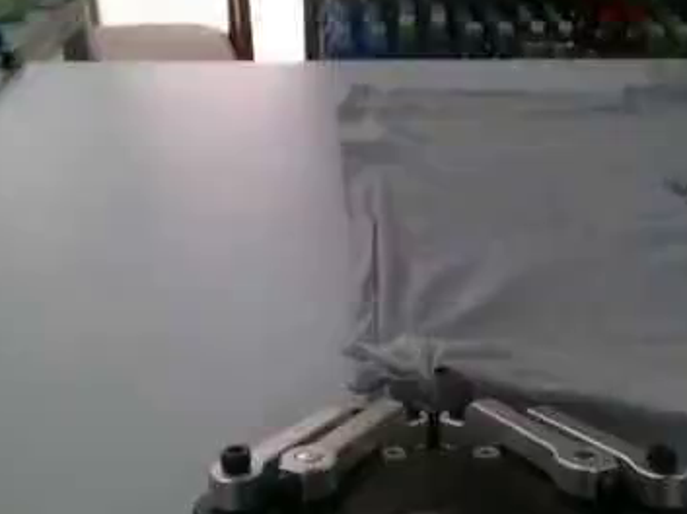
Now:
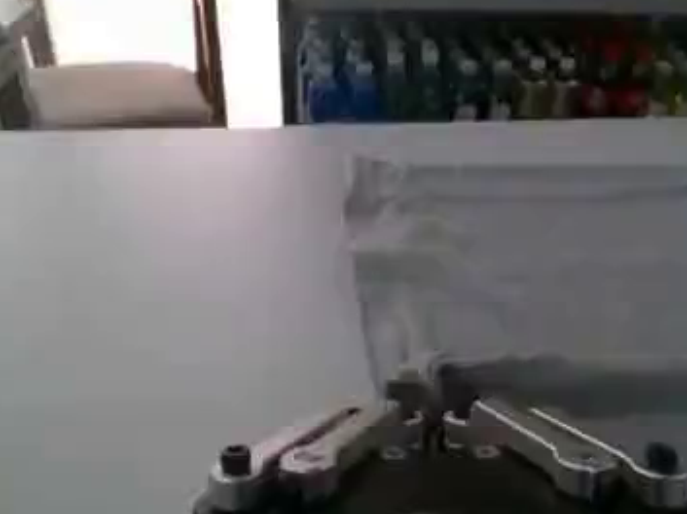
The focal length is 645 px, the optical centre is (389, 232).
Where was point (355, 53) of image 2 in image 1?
[371, 15]
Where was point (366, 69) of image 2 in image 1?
[380, 29]
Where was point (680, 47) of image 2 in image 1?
[676, 13]
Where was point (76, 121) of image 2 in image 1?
hidden
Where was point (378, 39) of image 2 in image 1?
[392, 3]
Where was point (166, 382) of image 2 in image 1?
[211, 209]
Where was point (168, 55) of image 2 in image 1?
[202, 17]
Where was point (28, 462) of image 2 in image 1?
[128, 244]
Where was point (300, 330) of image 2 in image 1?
[300, 185]
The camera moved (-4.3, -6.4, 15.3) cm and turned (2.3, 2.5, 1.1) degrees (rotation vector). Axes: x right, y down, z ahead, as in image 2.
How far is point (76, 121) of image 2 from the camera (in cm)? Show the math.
In image 1: hidden, so can't triangulate
Estimated depth ≈ 119.0 cm
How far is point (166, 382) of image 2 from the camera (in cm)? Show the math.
In image 1: (211, 209)
Lens distortion: small
With the camera's turn undone = (211, 209) rotated by (-2.3, -2.5, -1.1) degrees = (180, 239)
Disparity in y = 239 - 382 = -143 px
Pixels from centre = 239 - 232 = 7 px
Depth = (focal length · move down - pixels from centre · move ahead) / disparity = (645 · (-6.4) - 7 · 15.3) / (-143) = (-4128 - 107.1) / (-143) = -4235.1 / (-143) = 29.6 cm
